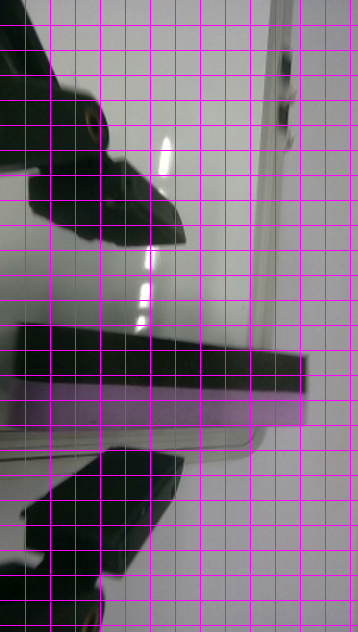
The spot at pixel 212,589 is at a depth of 173 millimeters.
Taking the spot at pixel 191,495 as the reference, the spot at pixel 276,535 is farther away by 26 millimeters.
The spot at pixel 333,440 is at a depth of 224 millimeters.
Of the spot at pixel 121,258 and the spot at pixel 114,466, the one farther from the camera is the spot at pixel 121,258.
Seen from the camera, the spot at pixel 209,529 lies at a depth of 174 millimeters.
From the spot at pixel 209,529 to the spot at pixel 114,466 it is 118 millimeters.
